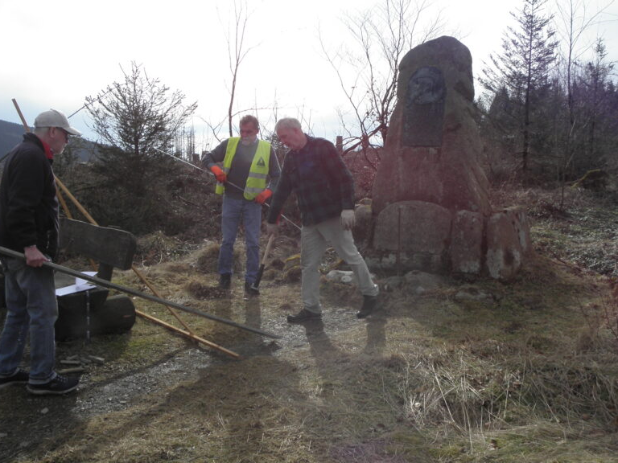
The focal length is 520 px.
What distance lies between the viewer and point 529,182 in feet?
47.2

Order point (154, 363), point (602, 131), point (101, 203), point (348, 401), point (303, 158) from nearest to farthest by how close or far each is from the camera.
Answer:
point (348, 401)
point (154, 363)
point (303, 158)
point (101, 203)
point (602, 131)

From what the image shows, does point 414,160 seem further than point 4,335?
Yes

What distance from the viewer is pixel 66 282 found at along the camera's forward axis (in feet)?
14.8

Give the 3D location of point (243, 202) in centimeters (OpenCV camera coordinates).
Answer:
(-76, -33, 600)

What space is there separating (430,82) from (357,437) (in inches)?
189

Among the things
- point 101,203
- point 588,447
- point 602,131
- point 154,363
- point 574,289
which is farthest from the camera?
point 602,131

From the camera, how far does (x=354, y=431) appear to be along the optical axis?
2.91m

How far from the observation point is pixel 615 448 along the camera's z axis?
2465 millimetres

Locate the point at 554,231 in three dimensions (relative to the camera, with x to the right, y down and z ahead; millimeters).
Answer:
(4123, -7, 8671)

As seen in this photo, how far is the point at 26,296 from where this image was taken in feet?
11.1

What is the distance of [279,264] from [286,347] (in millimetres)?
3096

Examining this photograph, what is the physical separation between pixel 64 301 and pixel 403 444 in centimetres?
298

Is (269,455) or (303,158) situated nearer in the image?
(269,455)

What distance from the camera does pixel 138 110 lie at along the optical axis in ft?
34.2

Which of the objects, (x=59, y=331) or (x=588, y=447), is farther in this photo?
(x=59, y=331)

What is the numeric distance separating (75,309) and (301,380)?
206cm

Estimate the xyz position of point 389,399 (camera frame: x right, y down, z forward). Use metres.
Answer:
(0.50, 1.05, 3.24)

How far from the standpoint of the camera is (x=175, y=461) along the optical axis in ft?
8.74

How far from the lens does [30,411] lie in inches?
127

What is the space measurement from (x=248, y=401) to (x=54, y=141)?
2074mm

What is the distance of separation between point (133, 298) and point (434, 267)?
11.5 feet

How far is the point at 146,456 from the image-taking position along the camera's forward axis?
271cm
